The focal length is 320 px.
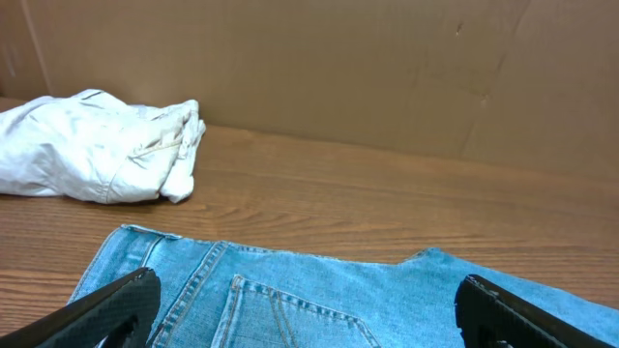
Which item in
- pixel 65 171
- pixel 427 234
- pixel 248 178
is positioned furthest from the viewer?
pixel 248 178

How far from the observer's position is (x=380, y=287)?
0.31m

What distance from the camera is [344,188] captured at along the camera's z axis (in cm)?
47.9

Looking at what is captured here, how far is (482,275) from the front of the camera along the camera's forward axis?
0.34 metres

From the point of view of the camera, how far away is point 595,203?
577 millimetres

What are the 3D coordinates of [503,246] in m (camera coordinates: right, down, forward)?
(0.255, 0.096, 0.415)

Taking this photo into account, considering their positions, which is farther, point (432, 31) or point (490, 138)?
point (490, 138)

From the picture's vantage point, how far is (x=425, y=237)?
1.334ft

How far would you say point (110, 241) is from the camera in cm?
30.7

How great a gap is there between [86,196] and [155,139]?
0.11 meters

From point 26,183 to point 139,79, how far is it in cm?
28.2

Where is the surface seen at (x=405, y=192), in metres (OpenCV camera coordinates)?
(0.149, 0.028, 0.499)

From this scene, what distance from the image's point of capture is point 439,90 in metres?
0.58

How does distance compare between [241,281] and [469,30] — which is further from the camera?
[469,30]

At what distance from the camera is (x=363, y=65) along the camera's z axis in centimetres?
55.2

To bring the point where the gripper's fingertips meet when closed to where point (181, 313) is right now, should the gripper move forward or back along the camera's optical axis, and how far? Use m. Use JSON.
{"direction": "forward", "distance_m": 0.153}

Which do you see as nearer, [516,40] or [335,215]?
[335,215]

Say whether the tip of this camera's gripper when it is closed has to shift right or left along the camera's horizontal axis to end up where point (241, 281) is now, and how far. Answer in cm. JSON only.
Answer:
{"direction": "left", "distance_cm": 6.3}

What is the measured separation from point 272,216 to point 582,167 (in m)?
0.70

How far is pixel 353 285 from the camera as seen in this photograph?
30.3 cm

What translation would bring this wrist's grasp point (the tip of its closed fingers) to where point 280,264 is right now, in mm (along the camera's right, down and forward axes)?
(-31, 55, 215)

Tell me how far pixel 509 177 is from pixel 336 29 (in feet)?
1.43

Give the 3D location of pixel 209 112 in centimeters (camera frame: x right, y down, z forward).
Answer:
(-19.5, -11.9, 59.7)

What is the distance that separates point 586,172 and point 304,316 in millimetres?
752

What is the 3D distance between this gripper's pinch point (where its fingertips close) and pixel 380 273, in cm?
24.8

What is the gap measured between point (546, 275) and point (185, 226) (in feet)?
1.42

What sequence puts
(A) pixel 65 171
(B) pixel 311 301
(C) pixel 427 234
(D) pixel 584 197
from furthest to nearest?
(D) pixel 584 197 > (C) pixel 427 234 > (A) pixel 65 171 > (B) pixel 311 301
